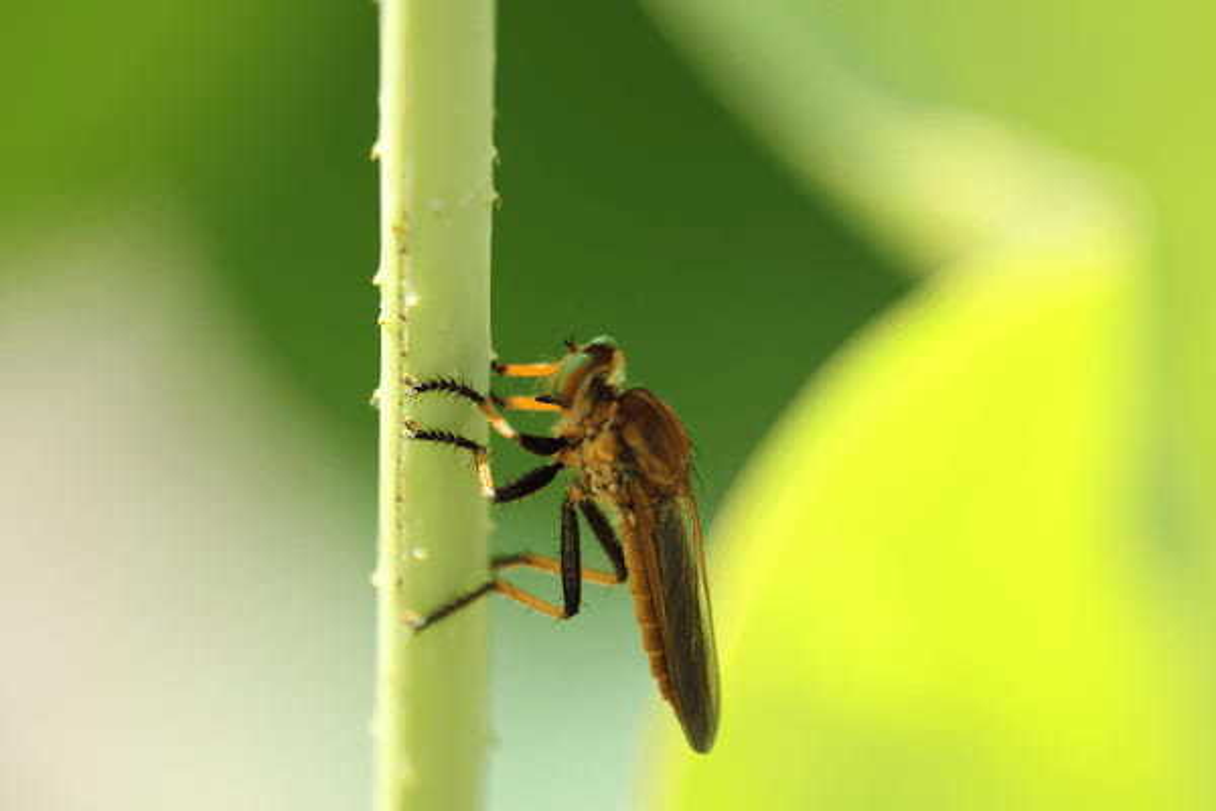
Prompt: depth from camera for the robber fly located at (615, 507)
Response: 5.1 in.

